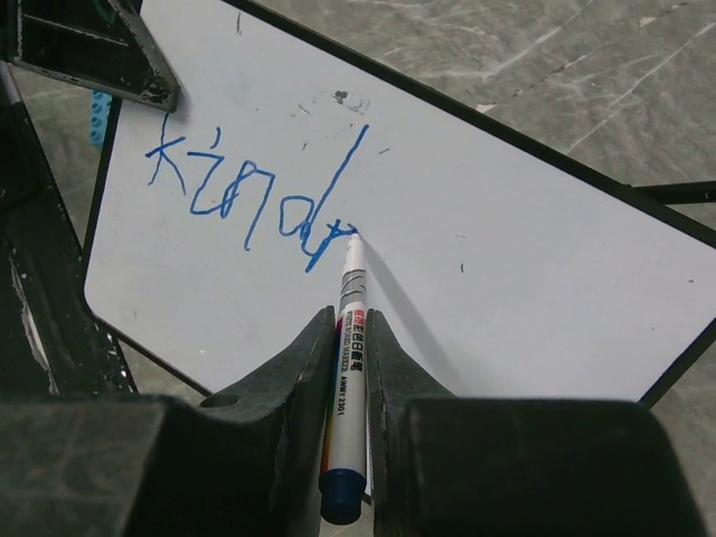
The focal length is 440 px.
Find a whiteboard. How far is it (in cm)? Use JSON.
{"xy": [523, 284], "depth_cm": 18.1}
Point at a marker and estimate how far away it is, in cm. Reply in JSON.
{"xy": [341, 483], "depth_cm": 8.3}
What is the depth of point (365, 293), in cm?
15.9
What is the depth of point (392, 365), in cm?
9.7
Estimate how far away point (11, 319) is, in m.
0.417
